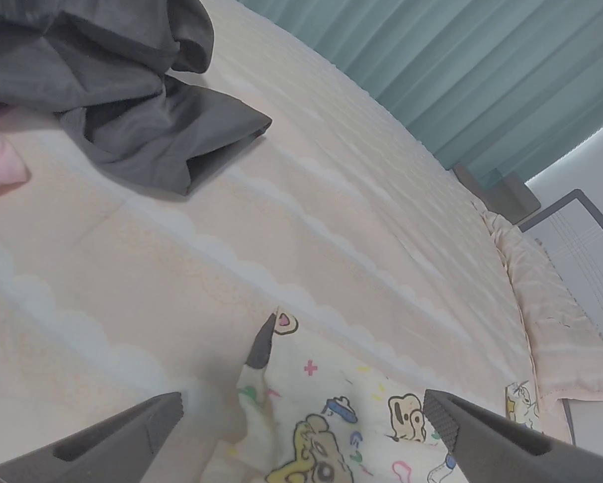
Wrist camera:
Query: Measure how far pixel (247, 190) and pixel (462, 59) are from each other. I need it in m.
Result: 1.321 m or so.
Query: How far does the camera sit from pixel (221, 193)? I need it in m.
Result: Close to 0.173 m.
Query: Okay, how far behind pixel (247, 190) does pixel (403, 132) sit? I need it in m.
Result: Estimated 0.623 m.
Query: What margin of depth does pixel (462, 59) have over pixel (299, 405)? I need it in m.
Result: Estimated 0.807 m.
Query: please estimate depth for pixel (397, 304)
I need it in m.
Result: Close to 0.216 m.
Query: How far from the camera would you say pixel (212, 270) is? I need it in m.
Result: About 0.136 m from the camera.
